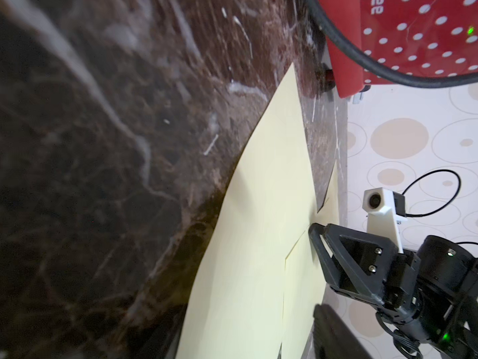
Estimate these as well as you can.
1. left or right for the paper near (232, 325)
Left
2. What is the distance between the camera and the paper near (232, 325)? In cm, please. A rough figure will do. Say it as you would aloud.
Fourteen centimetres
